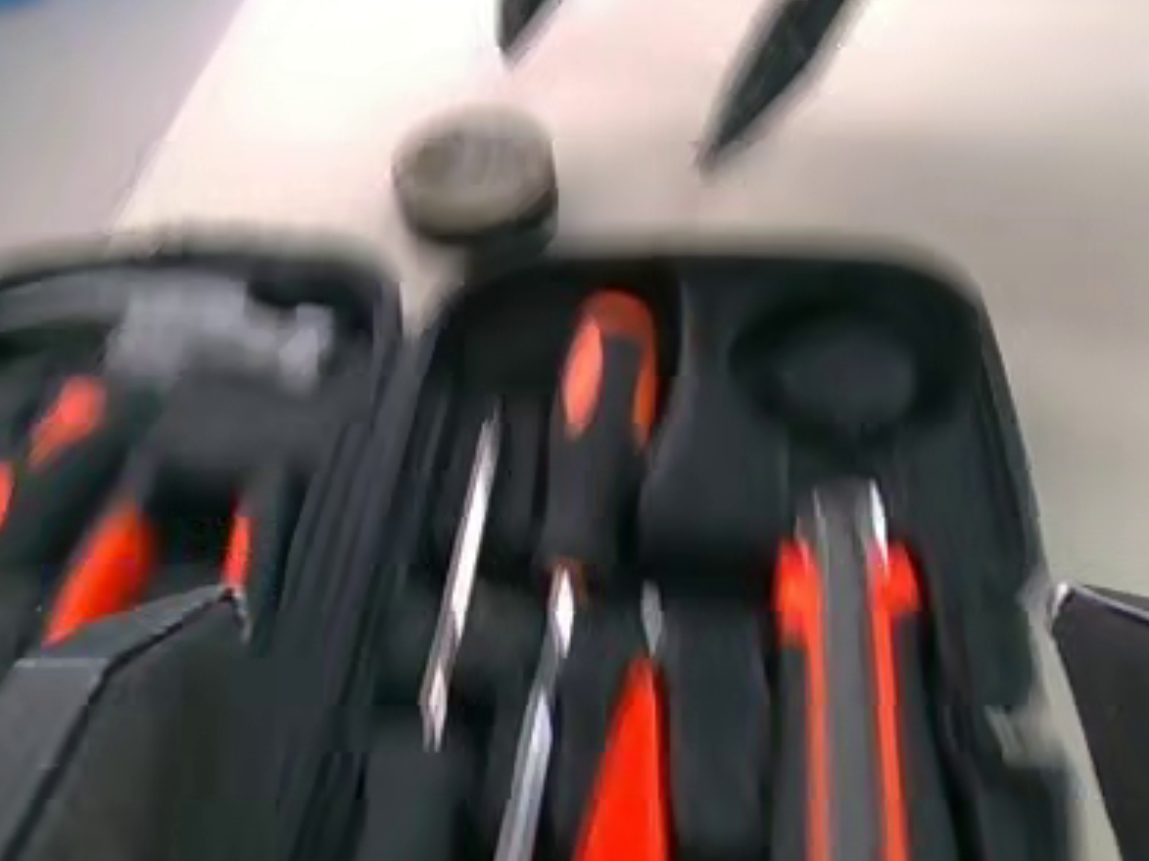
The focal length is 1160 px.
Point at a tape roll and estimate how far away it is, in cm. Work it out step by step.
Location: (474, 168)
Edge pixels: (394, 186), (554, 166)
Span in pixels = sqrt((554 - 394)^2 + (186 - 166)^2) = 161 px
Real span: about 5.1 cm
Depth = focal length * real span / span in pixels = 1160 * 5.1 / 161 = 36.7 cm
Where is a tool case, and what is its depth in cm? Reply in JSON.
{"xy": [354, 445], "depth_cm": 27.6}
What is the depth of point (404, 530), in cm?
26.5
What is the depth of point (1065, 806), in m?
0.20
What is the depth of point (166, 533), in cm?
27.7
